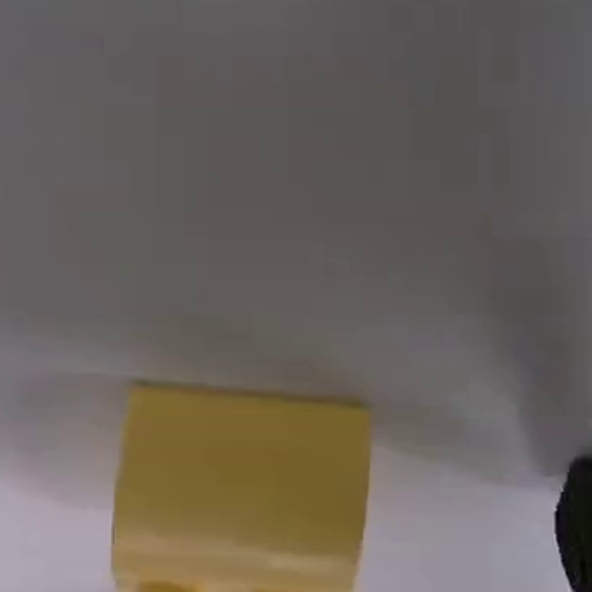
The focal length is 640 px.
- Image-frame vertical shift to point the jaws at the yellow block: Up
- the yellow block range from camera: 8cm
